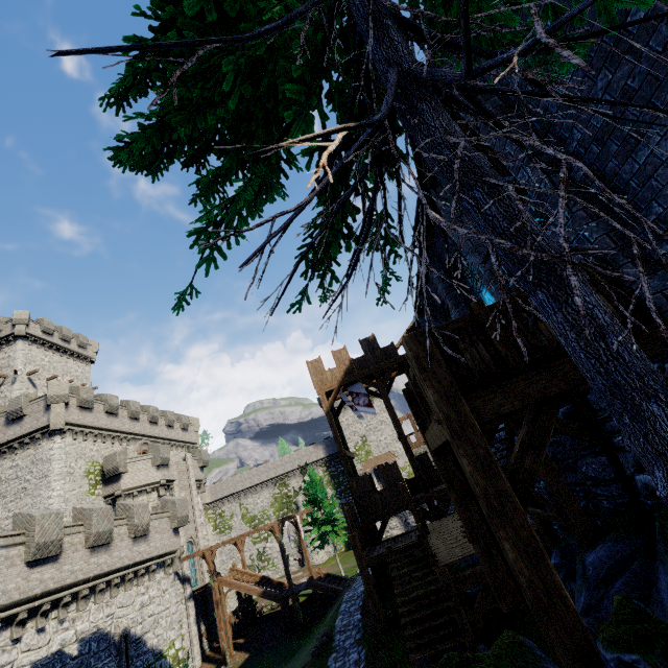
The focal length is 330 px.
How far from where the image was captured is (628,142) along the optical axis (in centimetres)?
402

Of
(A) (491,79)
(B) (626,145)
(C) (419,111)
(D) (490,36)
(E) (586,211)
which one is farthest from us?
(E) (586,211)

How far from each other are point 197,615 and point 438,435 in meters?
35.6

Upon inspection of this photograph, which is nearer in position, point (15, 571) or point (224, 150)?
point (224, 150)

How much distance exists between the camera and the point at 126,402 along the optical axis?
35031 mm

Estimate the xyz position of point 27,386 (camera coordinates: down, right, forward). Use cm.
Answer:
(590, -3428, 3738)

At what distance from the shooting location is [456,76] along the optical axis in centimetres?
188

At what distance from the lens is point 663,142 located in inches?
145

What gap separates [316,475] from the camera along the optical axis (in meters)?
37.2

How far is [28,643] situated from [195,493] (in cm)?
2091

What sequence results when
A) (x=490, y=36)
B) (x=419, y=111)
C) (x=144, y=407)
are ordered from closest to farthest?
(x=419, y=111)
(x=490, y=36)
(x=144, y=407)

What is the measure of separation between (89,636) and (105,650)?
1328mm

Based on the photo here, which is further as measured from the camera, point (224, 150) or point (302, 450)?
point (302, 450)

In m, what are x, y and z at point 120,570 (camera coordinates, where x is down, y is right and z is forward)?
(13.05, -11.78, 18.44)

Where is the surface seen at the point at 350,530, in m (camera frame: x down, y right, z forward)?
(8.65, 0.71, 14.68)

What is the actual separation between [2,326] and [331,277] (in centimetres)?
5251

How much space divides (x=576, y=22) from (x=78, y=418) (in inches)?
1444

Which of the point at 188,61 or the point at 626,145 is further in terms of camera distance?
the point at 626,145

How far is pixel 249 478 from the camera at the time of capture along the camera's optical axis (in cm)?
5647

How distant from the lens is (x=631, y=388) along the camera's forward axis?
1580mm

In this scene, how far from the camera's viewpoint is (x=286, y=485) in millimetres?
55438

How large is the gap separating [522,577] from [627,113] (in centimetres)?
525

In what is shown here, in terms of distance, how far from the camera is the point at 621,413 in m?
1.62
